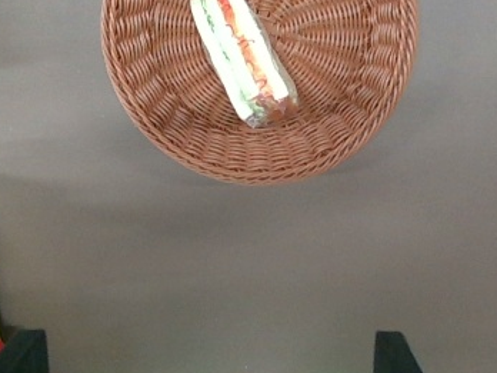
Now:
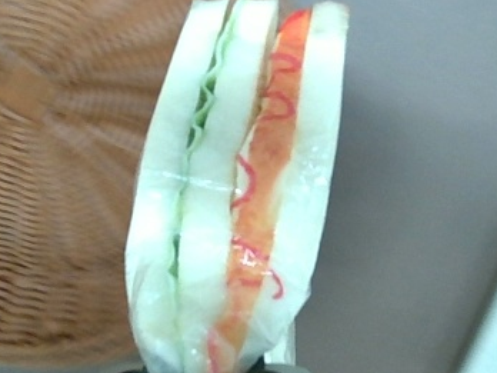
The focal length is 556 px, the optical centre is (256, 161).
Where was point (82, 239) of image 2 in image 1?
[311, 101]
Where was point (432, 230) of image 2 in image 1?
[495, 15]
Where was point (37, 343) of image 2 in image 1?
[316, 158]
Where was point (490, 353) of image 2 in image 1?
out of view
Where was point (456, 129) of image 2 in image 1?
out of view
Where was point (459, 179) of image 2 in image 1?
out of view
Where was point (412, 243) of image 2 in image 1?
[487, 27]
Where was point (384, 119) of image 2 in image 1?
out of view
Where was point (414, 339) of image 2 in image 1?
out of view
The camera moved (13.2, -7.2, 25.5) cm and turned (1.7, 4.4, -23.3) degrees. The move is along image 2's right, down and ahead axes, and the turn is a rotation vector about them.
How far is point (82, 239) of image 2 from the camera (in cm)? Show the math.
Same point in image 1: (311, 101)
Lens distortion: small
Corrected for the turn = (311, 101) rotated by (-1.7, -4.4, 23.3) degrees = (285, 135)
Parallax in x = 285 - 82 = 203 px
Pixels from centre = 285 - 256 = 29 px
Depth = (focal length * move right - pixels from centre * move ahead) / parallax = (556 * 13.2 - 29 * 25.5) / 203 = (7339.2 - 739.5) / 203 = 6599.7 / 203 = 32.5 cm
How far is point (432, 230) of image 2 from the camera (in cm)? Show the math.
Same point in image 1: (495, 15)
Lens distortion: small
Corrected for the turn = (495, 15) rotated by (-1.7, -4.4, 23.3) degrees = (479, 130)
Parallax in y = 130 - 230 = -100 px
Pixels from centre = 130 - 161 = -31 px
Depth = (focal length * move down - pixels from centre * move ahead) / parallax = (556 * (-7.2) - (-31) * 25.5) / (-100) = (-4003.2 - (-790.5)) / (-100) = -3212.7 / (-100) = 32.1 cm
